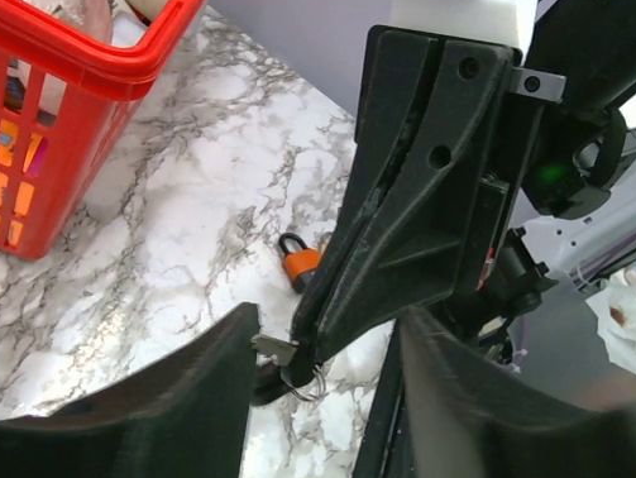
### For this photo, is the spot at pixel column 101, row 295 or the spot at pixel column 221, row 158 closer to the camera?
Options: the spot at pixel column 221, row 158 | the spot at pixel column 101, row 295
the spot at pixel column 101, row 295

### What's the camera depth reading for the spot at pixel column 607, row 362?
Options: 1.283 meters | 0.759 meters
0.759 meters

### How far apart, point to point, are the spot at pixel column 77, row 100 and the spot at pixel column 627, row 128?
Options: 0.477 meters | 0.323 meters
0.323 meters

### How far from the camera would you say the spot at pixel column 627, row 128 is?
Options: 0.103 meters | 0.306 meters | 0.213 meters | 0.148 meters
0.306 meters

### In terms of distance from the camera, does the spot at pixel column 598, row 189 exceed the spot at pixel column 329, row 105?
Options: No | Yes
No

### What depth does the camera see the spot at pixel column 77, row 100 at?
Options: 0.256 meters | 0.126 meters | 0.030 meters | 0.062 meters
0.256 meters

